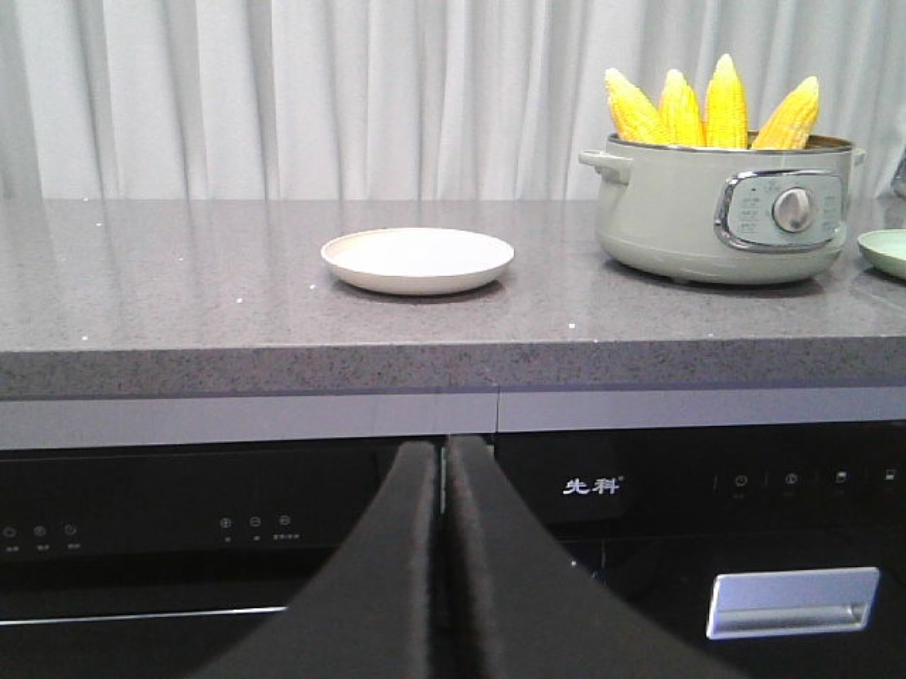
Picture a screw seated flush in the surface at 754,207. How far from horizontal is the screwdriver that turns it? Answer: 7°
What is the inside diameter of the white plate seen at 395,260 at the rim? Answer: 18.7 cm
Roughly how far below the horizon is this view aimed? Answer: 22°
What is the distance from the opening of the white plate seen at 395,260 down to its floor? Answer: 2.2 cm
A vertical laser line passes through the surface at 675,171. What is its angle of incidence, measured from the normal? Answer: 85°
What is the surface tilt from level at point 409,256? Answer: 7°
